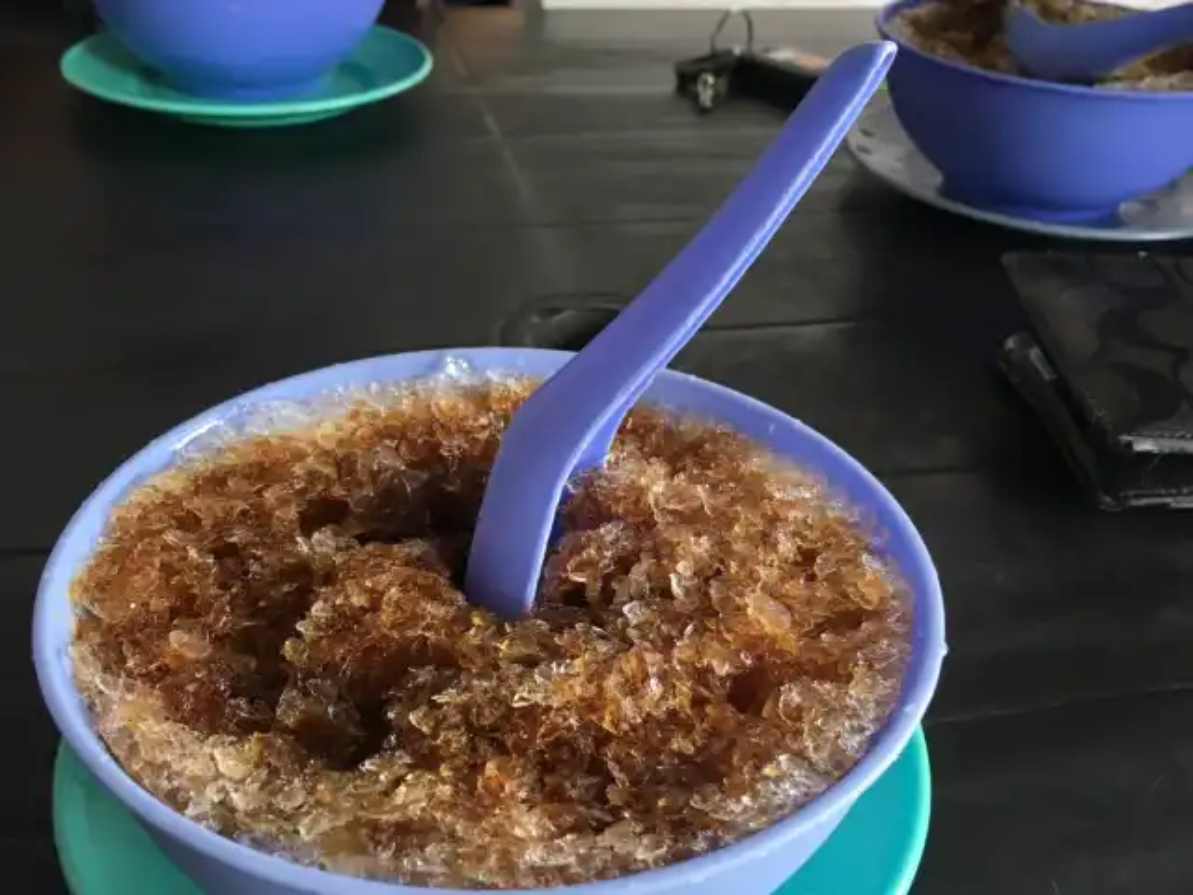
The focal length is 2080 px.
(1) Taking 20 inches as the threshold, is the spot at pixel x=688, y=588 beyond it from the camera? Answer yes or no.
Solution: no
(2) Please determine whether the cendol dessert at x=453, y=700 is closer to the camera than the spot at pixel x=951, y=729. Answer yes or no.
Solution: yes
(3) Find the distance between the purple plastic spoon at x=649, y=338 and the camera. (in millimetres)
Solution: about 368 millimetres
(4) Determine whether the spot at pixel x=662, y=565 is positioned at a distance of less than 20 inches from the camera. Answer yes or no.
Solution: yes
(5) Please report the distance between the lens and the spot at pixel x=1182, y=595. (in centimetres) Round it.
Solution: about 48 centimetres
